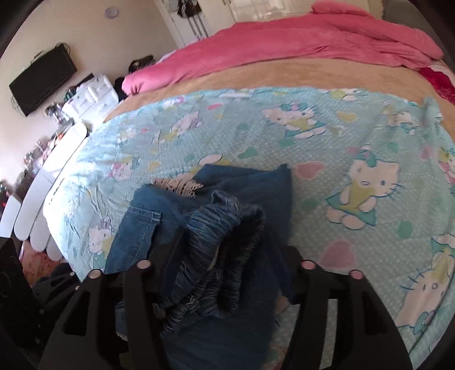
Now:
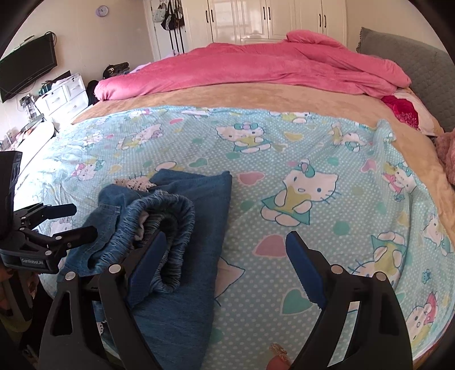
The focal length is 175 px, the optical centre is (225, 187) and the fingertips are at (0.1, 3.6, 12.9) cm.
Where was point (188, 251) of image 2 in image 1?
[246, 269]
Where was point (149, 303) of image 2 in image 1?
[203, 326]
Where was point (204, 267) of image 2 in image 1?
[263, 286]
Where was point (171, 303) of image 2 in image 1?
[227, 326]
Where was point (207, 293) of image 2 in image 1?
[266, 315]
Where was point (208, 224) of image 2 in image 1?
[268, 233]
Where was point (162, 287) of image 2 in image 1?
[219, 314]
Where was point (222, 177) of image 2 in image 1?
[280, 173]
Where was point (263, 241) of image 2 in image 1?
[328, 249]
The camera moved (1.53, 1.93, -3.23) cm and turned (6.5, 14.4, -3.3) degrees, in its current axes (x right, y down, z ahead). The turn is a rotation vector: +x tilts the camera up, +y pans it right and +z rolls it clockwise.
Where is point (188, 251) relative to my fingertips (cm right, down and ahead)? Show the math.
Same point in image 1: (246, 269)
Lens distortion: small
With the camera's turn undone = (246, 269) rotated by (-6.5, -14.4, 3.3) degrees = (196, 295)
Parallax in y = 295 - 251 = 44 px
Pixels from centre = 295 - 187 = 108 px
Depth = (focal length * move down - pixels from centre * move ahead) / parallax = (175 * 1.93 - 108 * (-3.23)) / 44 = (337.75 - (-348.84)) / 44 = 686.59 / 44 = 15.6 cm
Right of the camera ≈ -3.5 cm
Down from the camera ≈ 6.1 cm
Offset = (right, down, depth) - fingertips = (-3.5, 6.1, 15.6) - (0.1, 3.6, 12.9) = (-3.6, 2.5, 2.7) cm
Would the fingertips close on that exact spot? no
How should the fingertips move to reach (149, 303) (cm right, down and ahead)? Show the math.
Same point in image 1: (203, 326)
Lens distortion: too large to triangulate
Depth ≈ 12.0 cm
Right of the camera ≈ -6.9 cm
Down from the camera ≈ 10.5 cm
Offset = (right, down, depth) - fingertips = (-6.9, 10.5, 12.0) - (0.1, 3.6, 12.9) = (-7.0, 6.9, -0.9) cm
Would the fingertips close on that exact spot? no
